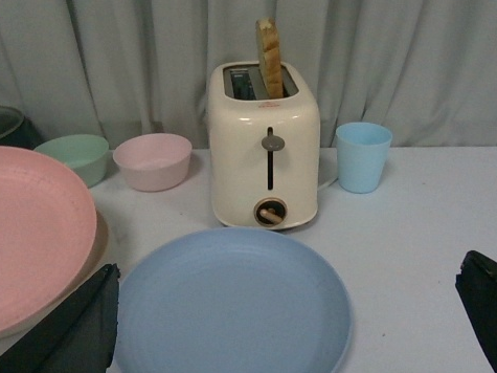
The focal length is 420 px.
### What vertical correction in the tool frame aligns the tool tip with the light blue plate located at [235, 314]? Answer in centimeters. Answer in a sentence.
Looking through the wrist camera, the vertical separation between the gripper's forward line and the light blue plate located at [235, 314] is 25.7 cm down.

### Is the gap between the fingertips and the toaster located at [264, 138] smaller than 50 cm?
yes

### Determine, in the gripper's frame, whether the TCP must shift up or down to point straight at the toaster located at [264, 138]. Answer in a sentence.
To aim directly at the toaster located at [264, 138], the end effector must shift, in its own frame, down.

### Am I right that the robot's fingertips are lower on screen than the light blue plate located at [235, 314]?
No.

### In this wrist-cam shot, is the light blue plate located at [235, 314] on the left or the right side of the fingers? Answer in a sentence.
To center on the light blue plate located at [235, 314], the arm must translate left.

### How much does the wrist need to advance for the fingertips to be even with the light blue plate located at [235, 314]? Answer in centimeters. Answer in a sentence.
Along the tool axis, the light blue plate located at [235, 314] sits beyond the tool tip by 20.9 cm.

